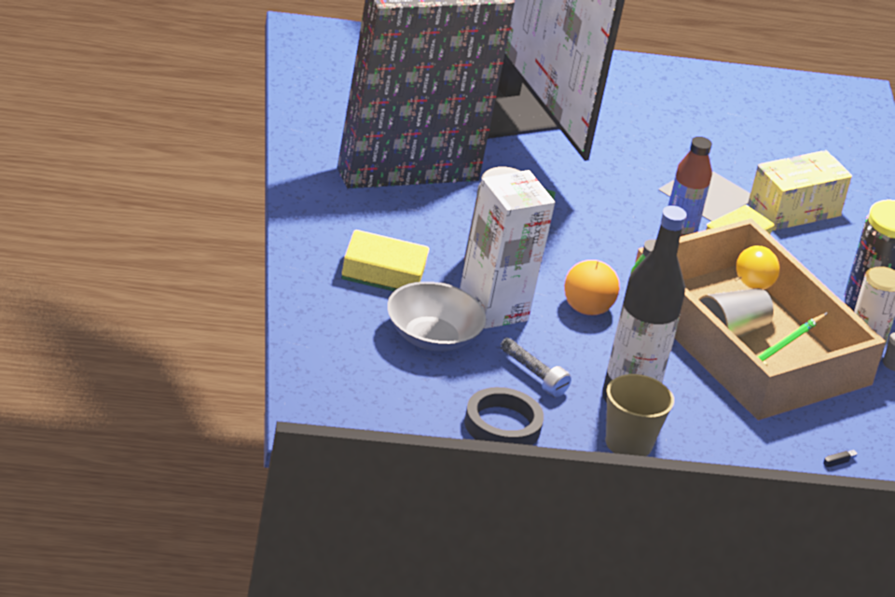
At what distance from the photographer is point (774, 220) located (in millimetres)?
4846

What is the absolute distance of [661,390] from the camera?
438.9cm

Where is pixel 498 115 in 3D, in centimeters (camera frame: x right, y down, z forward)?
(7.4, -26.8, 496.5)

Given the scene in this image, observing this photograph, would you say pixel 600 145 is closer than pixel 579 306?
No

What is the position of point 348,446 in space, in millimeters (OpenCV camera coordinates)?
(-119, 178, 4070)

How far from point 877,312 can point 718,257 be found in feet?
0.883

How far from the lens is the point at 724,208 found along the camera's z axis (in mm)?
4878

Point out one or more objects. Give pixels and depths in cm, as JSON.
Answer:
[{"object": "bowl", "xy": [435, 315], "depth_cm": 455.5}]

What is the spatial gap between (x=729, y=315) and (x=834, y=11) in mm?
2684

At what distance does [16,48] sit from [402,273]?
2.148 metres

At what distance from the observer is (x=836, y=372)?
4.532m

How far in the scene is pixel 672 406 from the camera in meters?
4.353

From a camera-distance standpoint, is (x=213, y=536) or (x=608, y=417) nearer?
(x=608, y=417)

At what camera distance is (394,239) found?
4.624m

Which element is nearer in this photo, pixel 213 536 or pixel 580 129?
pixel 580 129

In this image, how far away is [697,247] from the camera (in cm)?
469.3

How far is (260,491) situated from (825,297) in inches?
51.66

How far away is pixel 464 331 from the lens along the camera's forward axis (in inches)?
178.37
